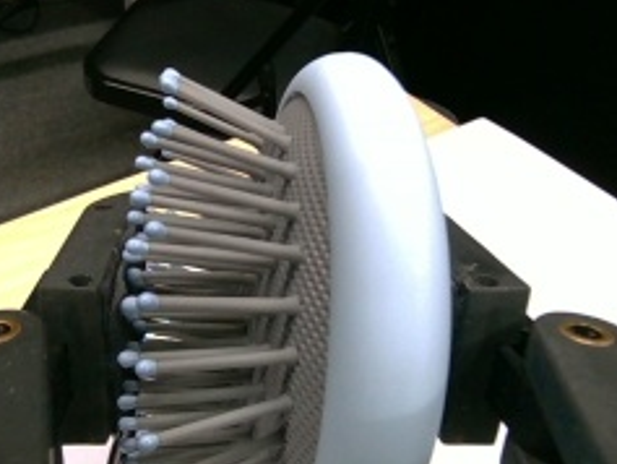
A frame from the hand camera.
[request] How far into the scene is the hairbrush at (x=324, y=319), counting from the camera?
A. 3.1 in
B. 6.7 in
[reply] A
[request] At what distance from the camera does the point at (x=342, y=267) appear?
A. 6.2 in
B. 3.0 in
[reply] B
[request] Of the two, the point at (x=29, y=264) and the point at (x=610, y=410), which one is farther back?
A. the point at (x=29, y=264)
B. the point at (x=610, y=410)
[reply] A
